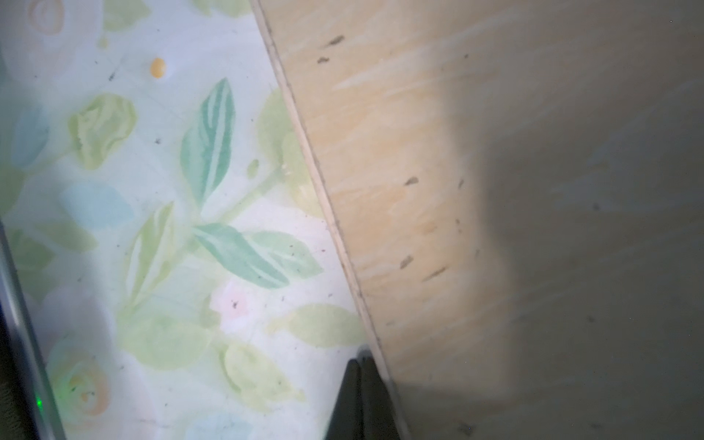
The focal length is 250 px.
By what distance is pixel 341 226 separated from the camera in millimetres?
86

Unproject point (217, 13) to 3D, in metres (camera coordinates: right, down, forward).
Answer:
(-0.058, -0.084, 0.104)

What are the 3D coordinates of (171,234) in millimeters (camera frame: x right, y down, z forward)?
(-81, 2, 108)

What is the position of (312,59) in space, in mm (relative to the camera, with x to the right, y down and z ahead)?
(-15, -55, 87)

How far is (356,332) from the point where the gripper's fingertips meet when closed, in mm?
13

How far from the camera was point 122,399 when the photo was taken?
0.11m

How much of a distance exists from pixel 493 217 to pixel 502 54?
0.162ft

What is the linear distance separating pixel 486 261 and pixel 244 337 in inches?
3.89

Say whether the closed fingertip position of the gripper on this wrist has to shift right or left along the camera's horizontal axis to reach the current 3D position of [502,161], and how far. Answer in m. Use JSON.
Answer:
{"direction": "right", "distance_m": 0.049}

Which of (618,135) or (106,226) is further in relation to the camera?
(106,226)

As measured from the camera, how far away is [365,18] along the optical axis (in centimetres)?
8.4

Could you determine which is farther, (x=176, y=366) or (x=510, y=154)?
(x=176, y=366)

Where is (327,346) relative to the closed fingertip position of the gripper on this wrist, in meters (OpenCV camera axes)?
(-0.011, -0.007, 0.003)

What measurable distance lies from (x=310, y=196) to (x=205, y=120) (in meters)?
0.06

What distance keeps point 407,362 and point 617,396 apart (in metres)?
0.07

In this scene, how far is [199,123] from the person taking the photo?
0.346 feet

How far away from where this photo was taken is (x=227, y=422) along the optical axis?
0.11 metres

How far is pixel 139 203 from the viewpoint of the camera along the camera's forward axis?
110 millimetres

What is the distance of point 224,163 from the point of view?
4.10 inches

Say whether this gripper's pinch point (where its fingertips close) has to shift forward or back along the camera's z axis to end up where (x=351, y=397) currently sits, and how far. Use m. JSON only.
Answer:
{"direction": "back", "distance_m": 0.021}

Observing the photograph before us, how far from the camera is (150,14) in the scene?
4.26 inches

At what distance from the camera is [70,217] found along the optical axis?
116mm

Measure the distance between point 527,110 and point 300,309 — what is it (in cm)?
10.5

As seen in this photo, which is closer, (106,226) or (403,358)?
(403,358)

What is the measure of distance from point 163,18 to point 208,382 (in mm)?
148
